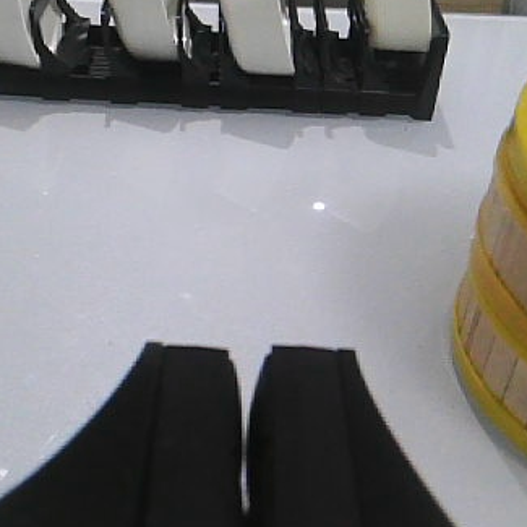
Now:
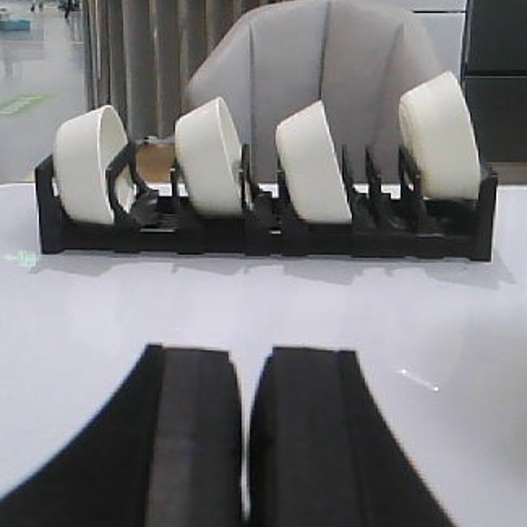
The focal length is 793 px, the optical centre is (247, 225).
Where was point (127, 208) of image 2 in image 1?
[54, 47]
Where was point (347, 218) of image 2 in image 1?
[290, 70]
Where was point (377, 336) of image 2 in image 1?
[310, 209]
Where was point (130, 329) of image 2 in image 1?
[61, 203]
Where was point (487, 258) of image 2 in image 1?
[429, 117]
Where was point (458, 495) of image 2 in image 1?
hidden
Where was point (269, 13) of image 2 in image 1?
out of view
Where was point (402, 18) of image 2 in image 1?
out of view
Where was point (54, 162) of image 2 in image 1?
out of view
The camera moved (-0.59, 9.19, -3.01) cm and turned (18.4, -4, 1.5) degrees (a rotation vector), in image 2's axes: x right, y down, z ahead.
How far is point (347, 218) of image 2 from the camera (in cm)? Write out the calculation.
In image 1: (290, 70)
Lens distortion: small
Corrected for the turn = (290, 70) rotated by (-18.4, 4, -1.5) degrees = (345, 325)
Parallax in y = 325 - 218 = 107 px
Pixels from centre = 325 - 225 = 100 px
Depth = (focal length * move down - pixels from centre * move ahead) / parallax = (793 * 9.19 - 100 * (-3.01)) / 107 = (7287.67 - (-301)) / 107 = 7588.67 / 107 = 70.9 cm
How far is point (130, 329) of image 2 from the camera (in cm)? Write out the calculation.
In image 1: (61, 203)
Lens distortion: small
Corrected for the turn = (61, 203) rotated by (-18.4, 4, -1.5) degrees = (115, 468)
Parallax in y = 468 - 329 = 139 px
Pixels from centre = 468 - 225 = 243 px
Depth = (focal length * move down - pixels from centre * move ahead) / parallax = (793 * 9.19 - 243 * (-3.01)) / 139 = (7287.67 - (-731.43)) / 139 = 8019.1 / 139 = 57.7 cm
